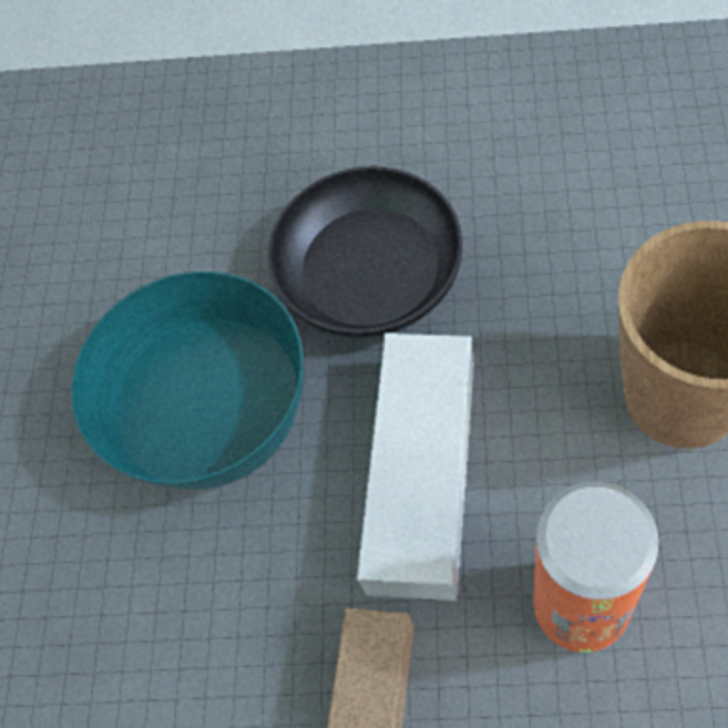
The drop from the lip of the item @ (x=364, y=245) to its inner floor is 23 mm.
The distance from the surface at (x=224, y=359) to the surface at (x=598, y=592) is 308 mm.
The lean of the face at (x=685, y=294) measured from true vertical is 7°.
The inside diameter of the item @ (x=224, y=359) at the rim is 134 mm.
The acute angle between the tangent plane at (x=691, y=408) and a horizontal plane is 84°.
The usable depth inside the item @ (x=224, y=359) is 40 mm.
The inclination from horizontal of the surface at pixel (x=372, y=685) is 0°.
